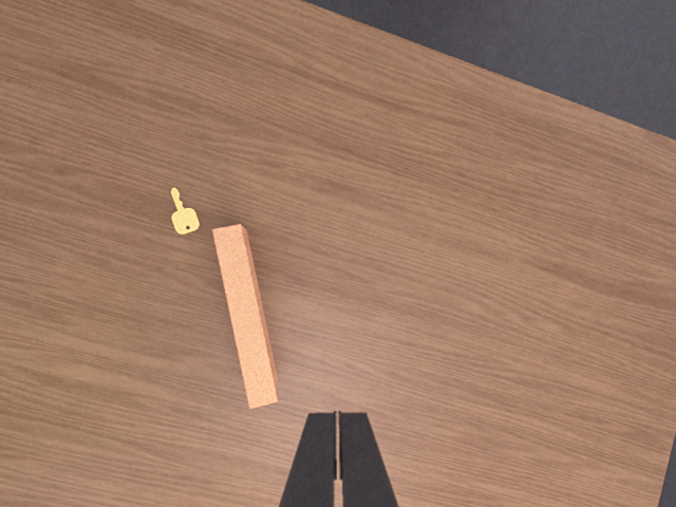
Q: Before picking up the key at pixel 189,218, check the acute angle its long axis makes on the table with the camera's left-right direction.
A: 70 degrees
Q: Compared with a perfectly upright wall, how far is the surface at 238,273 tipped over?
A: 90 degrees
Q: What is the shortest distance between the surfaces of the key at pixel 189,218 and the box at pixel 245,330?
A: 2.5 centimetres
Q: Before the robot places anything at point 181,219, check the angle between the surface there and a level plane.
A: 0 degrees
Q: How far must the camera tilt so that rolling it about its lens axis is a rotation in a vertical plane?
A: 82 degrees
